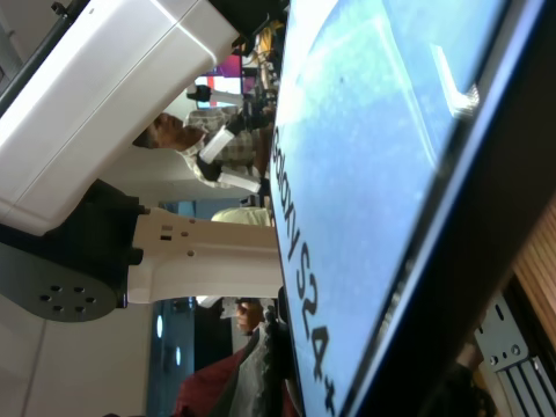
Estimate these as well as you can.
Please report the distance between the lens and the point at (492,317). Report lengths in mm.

Estimated at 360 millimetres.

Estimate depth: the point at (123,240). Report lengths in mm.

282 millimetres.

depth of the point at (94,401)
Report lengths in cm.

Close to 363.3 centimetres.

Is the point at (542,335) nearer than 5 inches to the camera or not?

nope

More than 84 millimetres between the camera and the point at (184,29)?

yep

